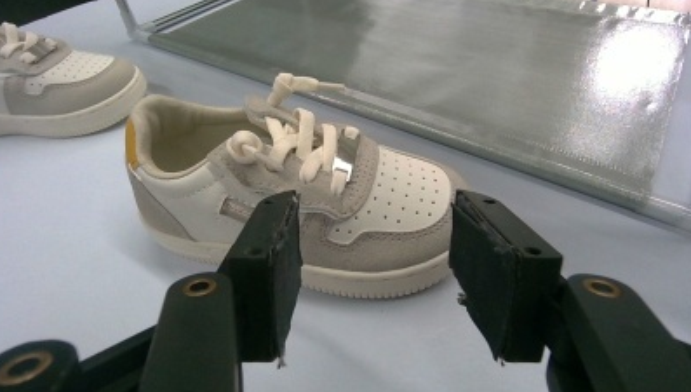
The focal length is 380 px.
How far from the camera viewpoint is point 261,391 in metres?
0.146

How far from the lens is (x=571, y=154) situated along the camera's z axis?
8.86 inches

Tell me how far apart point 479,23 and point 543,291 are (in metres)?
0.349

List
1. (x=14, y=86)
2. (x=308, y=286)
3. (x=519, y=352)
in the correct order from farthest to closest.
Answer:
(x=14, y=86)
(x=308, y=286)
(x=519, y=352)

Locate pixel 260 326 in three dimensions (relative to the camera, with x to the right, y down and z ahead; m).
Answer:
(-0.016, 0.025, 0.073)

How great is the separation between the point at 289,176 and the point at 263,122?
0.109 ft

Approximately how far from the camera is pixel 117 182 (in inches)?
9.30

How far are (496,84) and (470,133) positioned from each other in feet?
0.223

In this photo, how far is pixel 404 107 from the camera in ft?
0.877

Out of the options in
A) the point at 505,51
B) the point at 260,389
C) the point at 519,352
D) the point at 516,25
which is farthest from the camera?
the point at 516,25

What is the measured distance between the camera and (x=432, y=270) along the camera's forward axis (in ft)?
0.519

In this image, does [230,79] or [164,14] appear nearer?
[230,79]

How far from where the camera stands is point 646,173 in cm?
21.0

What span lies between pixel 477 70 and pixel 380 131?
0.347 ft

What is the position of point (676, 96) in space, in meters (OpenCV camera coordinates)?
(0.226, -0.068, 0.258)

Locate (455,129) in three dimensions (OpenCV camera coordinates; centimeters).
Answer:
(7.1, -4.3, 24.5)

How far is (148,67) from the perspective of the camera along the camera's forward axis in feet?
1.130

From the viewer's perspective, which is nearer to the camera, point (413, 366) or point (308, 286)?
point (413, 366)

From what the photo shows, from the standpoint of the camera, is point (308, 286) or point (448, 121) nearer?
point (308, 286)

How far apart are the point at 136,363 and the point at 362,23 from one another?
14.65 inches

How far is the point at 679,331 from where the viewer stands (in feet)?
0.496

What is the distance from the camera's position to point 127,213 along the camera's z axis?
0.711ft

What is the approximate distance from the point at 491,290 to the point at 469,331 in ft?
0.291
